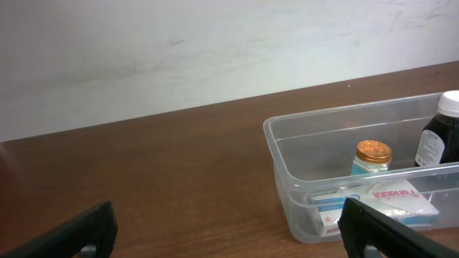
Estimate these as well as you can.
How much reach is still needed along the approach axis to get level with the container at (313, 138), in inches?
8.5 inches
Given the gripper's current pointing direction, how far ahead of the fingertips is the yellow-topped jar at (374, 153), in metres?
0.183 metres
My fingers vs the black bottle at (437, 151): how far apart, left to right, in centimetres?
Right by 25.8 centimetres
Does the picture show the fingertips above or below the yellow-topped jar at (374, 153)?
Below
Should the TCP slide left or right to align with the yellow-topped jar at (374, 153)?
Right
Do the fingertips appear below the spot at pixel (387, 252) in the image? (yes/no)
No
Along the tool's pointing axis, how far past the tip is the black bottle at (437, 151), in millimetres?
174 millimetres
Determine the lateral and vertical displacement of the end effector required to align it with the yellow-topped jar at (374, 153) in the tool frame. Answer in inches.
Right by 7.3 inches and down by 3.4 inches
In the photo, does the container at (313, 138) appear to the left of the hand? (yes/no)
No
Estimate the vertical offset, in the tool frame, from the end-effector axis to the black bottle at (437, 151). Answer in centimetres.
Down by 7.8 centimetres
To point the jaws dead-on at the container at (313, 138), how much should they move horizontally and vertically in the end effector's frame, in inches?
Right by 4.6 inches and down by 3.3 inches
